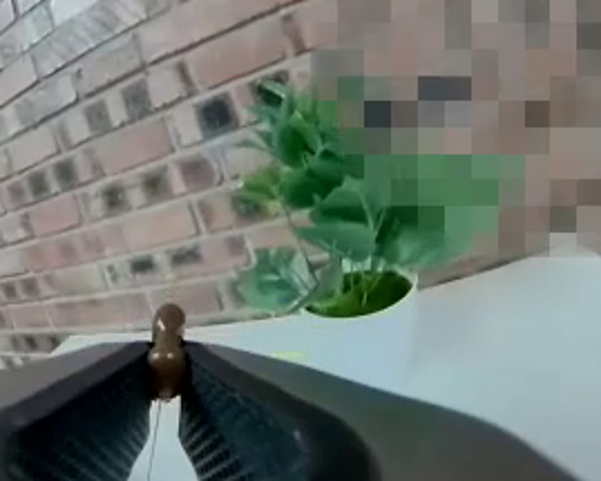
> How far is the spot at (258, 314) from me, looking through this camera?
48.5 centimeters.
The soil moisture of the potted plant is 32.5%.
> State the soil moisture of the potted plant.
The potted plant's soil moisture is 32.5%.
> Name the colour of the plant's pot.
White
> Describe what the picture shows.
Dark gripper jaws pinch a small, shiny brown object above a white surface, with a green plant in a white pot and a brick wall behind, part of the view being pixelated.
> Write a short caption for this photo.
A gripper holds a small brown object near a leafy potted plant by a brick wall.
> Does the camera see the spot at (202, 329) at a greater distance than the point near (161, 343)? Answer yes or no.
Yes.
> distance camera the spot at (416, 383)
32.9 centimeters.
